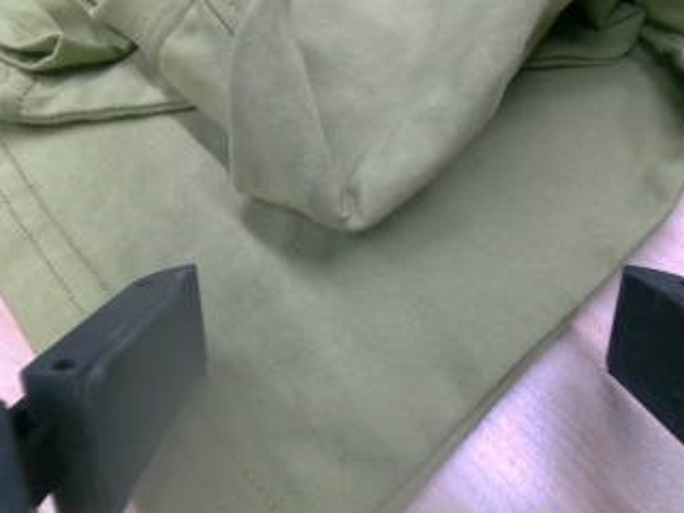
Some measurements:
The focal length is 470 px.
The distance between the lens and the surface at (x=82, y=82) is 0.152 m.
The actual distance between the surface at (x=477, y=24) and the surface at (x=67, y=157) is close to 0.120 m.
The distance from the camera to the surface at (x=140, y=80) is 0.151 m.
The camera sees the surface at (x=67, y=157) at a depth of 0.137 m.
The range from the camera to the surface at (x=368, y=110) is 0.126 m.
